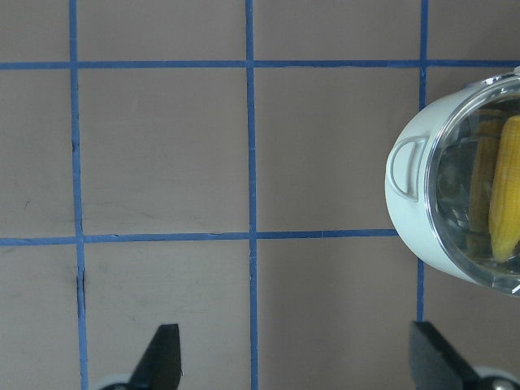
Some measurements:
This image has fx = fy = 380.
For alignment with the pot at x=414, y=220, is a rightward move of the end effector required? yes
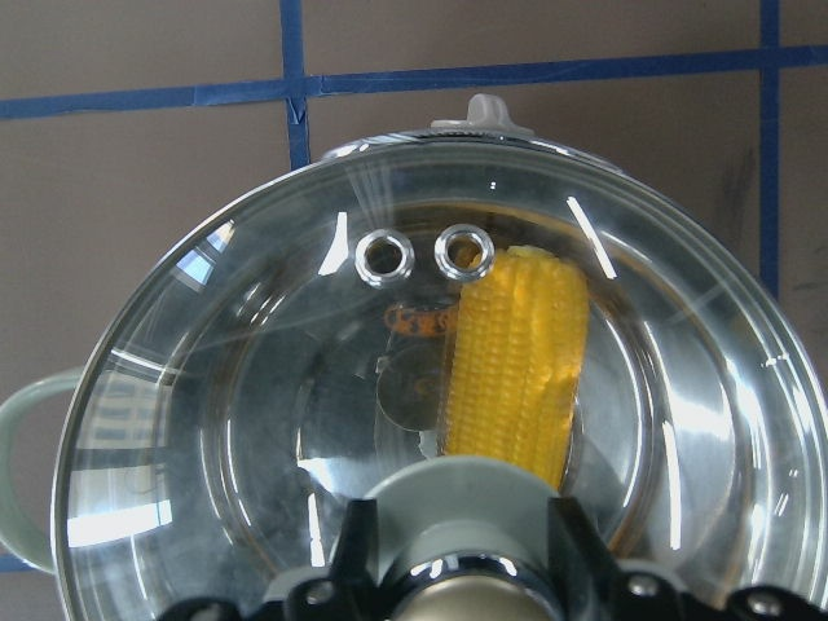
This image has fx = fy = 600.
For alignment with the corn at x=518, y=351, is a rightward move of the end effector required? yes
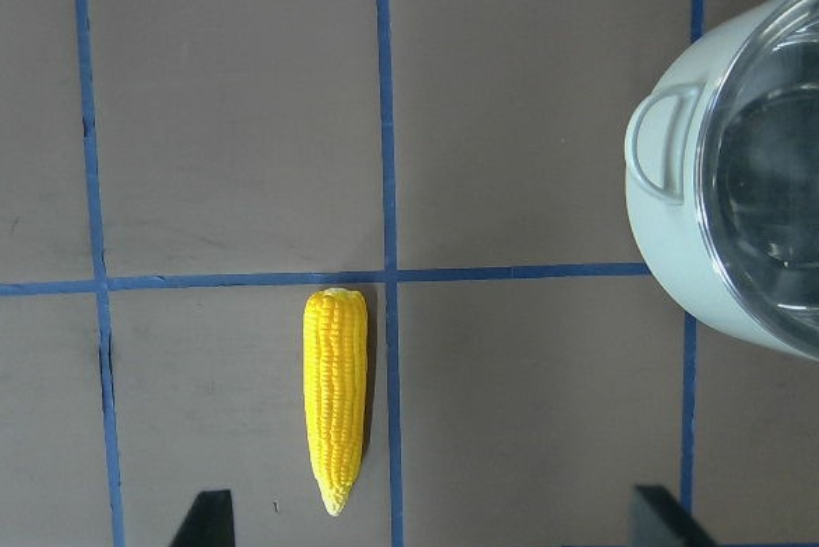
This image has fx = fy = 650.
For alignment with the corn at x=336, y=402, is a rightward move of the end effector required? no
